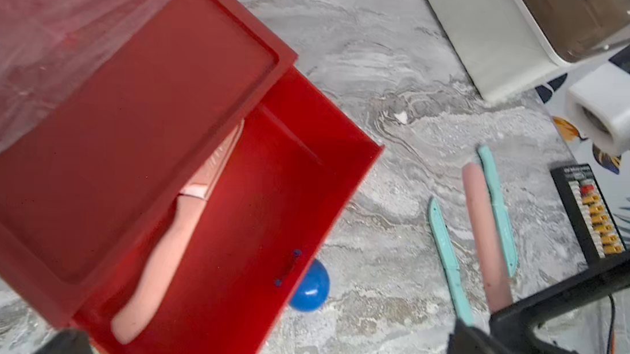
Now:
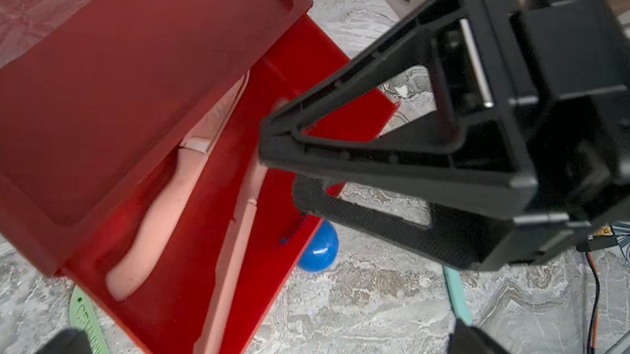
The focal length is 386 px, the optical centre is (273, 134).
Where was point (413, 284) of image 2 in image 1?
[421, 311]
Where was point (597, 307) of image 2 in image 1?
[614, 327]
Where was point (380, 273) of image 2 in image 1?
[387, 301]
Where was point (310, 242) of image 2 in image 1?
[300, 282]
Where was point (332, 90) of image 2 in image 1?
moved
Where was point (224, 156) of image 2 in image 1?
[221, 199]
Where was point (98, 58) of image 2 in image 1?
[101, 125]
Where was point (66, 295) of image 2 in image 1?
hidden
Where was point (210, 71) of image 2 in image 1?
[203, 129]
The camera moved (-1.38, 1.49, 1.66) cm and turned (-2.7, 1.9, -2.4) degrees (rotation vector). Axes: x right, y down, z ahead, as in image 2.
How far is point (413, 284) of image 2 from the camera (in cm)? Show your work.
Same point in image 1: (421, 311)
Lens distortion: small, but non-square pixels can throw off triangulation
Estimated depth ≈ 44.9 cm
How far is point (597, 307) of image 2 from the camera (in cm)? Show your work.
Same point in image 1: (614, 327)
Lens distortion: small, but non-square pixels can throw off triangulation
Estimated depth ≈ 54.4 cm
